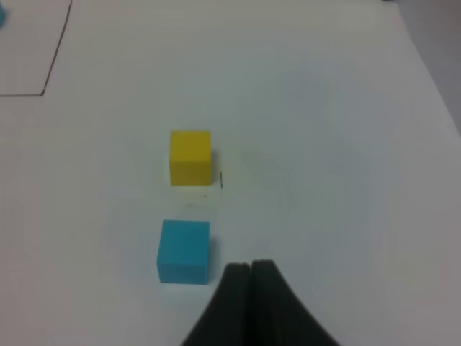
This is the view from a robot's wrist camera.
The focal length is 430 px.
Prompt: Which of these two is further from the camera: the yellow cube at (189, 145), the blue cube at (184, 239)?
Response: The yellow cube.

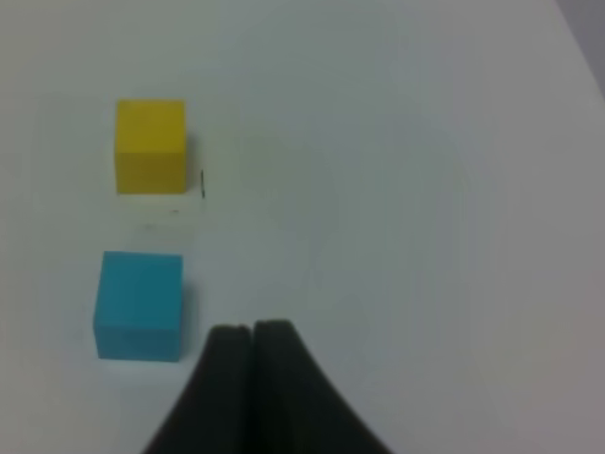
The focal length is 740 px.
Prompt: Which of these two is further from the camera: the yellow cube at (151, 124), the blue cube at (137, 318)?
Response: The yellow cube.

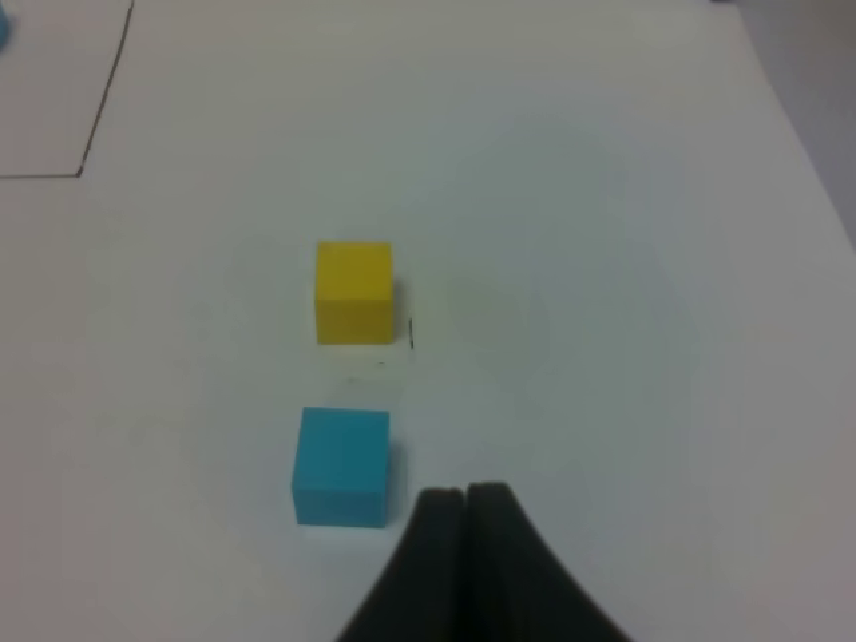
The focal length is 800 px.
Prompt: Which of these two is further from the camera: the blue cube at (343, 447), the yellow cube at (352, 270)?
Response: The yellow cube.

